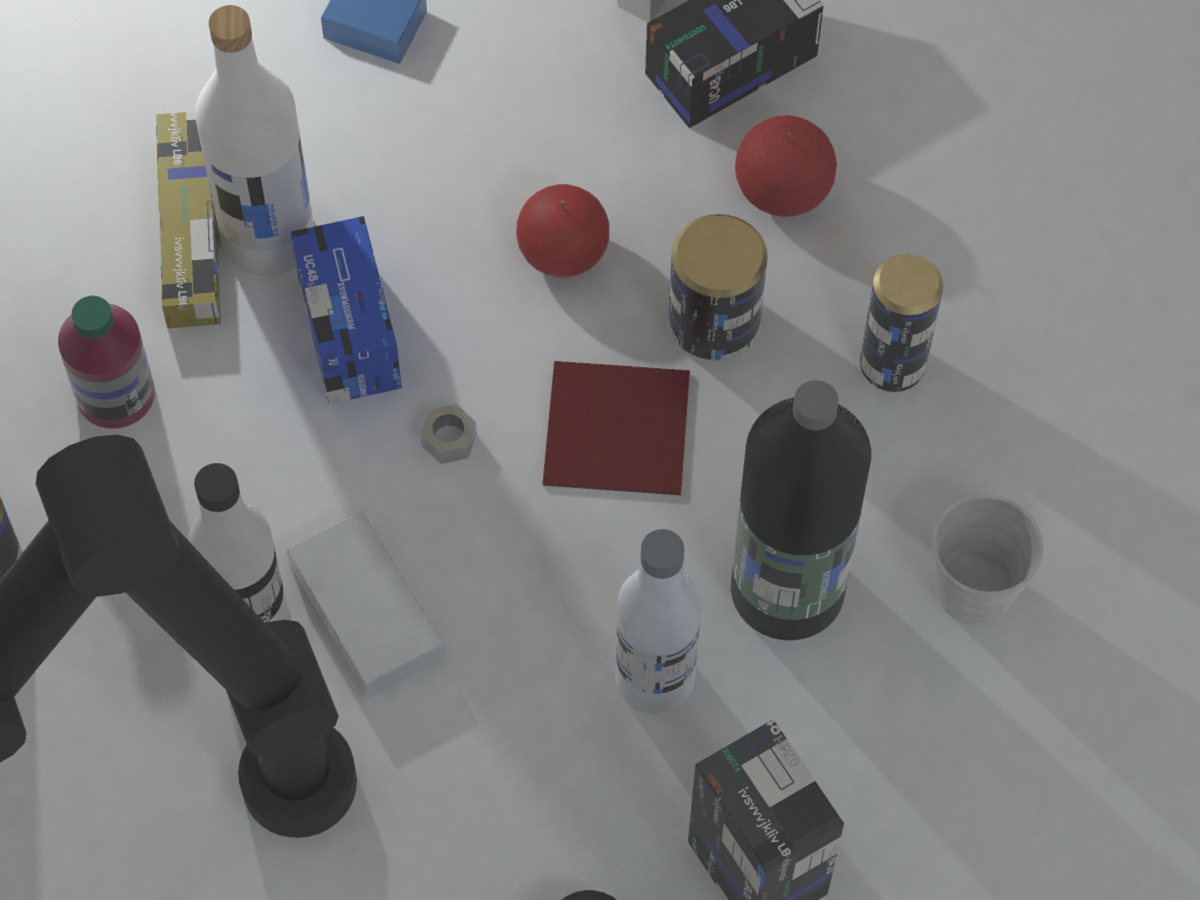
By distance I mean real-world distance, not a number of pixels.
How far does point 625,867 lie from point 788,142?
1.963ft

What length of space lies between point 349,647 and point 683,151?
0.524 metres

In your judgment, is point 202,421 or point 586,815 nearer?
point 586,815

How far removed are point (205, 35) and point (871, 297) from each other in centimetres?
63.4

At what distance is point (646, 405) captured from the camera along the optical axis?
2359 millimetres

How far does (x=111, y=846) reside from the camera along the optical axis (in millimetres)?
2198

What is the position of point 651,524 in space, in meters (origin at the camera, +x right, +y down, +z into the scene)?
(0.040, 0.058, 2.318)

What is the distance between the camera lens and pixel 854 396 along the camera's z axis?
2.369 meters

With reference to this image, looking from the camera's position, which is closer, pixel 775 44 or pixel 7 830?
pixel 7 830

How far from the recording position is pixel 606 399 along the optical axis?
236.1 cm

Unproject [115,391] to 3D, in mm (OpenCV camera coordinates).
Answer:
(-372, -45, 2300)

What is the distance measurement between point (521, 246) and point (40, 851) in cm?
60.4

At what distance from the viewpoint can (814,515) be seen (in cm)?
207.7

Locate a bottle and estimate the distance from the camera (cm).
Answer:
(799,513), 207.5 cm

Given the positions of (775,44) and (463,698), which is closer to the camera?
(463,698)

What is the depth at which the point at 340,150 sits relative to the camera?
2.469 meters

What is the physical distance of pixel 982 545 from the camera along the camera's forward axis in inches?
90.05

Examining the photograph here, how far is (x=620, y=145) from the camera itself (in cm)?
247.3
